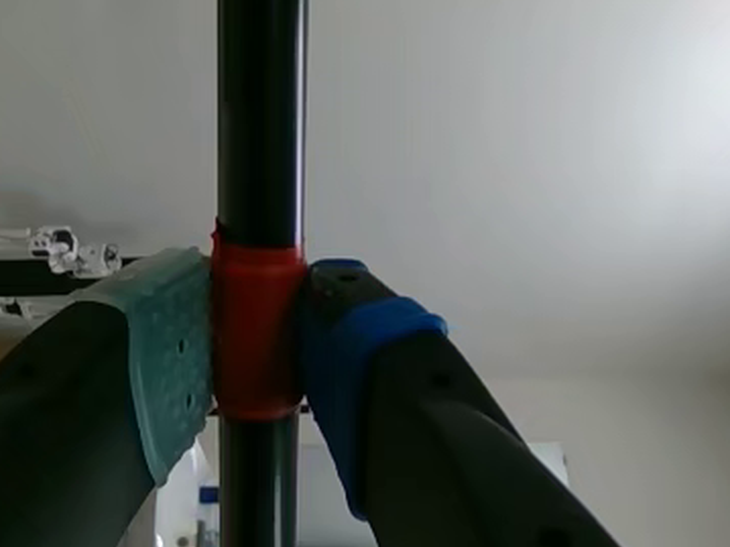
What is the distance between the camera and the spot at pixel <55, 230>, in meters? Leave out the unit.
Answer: 1.551
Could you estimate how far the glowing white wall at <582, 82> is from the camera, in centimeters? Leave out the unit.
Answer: 141.2
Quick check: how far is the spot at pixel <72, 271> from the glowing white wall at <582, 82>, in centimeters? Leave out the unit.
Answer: 105.5
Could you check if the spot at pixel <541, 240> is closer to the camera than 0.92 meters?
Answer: no
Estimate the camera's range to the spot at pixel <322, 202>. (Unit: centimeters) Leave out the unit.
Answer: 166.7
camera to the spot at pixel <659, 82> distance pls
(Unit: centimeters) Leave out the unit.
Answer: 141.0
